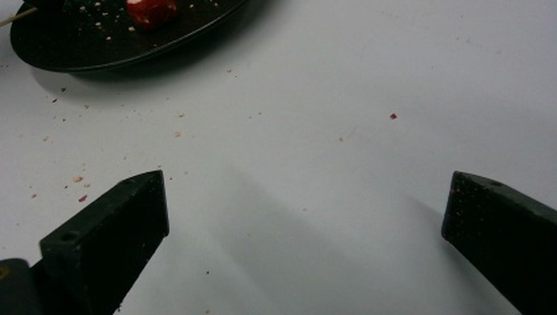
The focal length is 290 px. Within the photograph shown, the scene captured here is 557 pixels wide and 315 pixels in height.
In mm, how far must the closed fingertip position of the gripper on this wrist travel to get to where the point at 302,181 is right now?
10

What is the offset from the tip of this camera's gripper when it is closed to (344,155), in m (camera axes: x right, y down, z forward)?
(0.020, -0.007, 0.012)

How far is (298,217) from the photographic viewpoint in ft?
0.371

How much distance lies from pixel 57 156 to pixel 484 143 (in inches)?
8.32

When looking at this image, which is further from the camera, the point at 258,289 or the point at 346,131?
the point at 346,131

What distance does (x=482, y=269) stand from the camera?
7.2 cm

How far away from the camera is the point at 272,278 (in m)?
0.102

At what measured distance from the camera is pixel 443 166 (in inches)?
4.45

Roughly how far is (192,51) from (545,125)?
0.619ft

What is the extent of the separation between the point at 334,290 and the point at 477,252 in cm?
4.5

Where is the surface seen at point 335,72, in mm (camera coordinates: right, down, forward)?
(31, -45, 152)

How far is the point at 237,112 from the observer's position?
0.495ft

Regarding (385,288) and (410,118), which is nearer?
(385,288)

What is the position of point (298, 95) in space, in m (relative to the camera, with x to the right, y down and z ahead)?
(0.011, -0.032, 0.149)

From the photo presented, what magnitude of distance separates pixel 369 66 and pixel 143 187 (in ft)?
0.413

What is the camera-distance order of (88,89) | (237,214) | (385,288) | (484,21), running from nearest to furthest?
(385,288) → (237,214) → (484,21) → (88,89)

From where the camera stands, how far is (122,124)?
16.3 cm

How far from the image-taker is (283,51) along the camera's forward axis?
17.0cm

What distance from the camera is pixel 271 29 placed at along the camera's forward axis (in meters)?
0.185

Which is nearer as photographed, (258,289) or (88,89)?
(258,289)

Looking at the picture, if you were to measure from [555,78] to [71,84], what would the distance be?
0.272 meters

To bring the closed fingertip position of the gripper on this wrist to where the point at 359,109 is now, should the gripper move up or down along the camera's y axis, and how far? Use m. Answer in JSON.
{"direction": "up", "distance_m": 0.029}

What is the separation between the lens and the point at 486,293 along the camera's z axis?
88 millimetres

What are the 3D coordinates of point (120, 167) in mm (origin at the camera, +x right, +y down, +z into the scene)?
(-80, 5, 145)

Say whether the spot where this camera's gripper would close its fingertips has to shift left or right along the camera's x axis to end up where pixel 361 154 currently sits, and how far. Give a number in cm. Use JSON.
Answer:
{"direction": "right", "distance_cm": 2.7}

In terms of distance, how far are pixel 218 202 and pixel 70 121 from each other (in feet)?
0.394

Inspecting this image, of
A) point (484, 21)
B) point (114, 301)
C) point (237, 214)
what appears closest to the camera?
point (114, 301)
